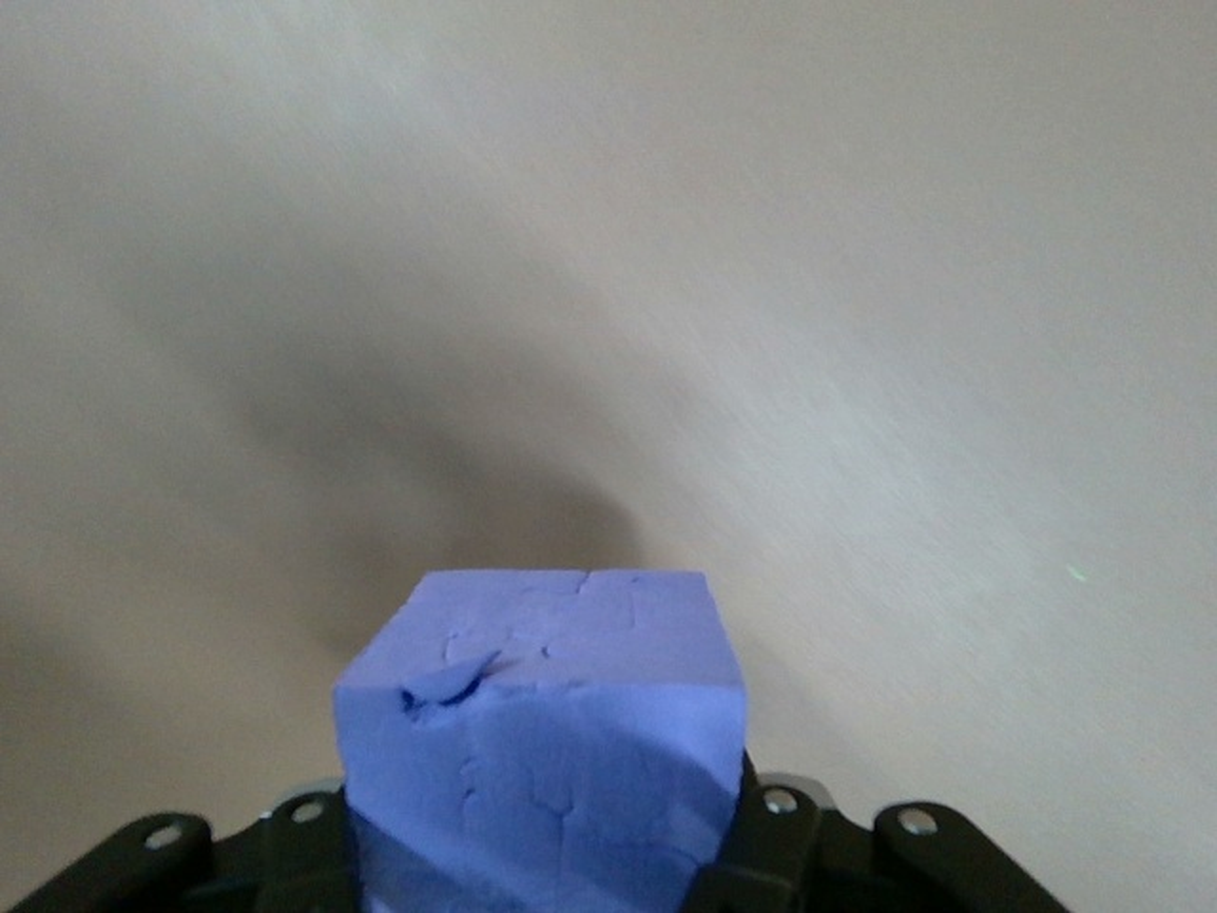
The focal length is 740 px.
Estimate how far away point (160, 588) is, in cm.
22.5
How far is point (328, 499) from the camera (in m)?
0.221
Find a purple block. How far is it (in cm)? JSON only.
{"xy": [542, 721], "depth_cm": 10.5}
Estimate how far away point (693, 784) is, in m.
0.106
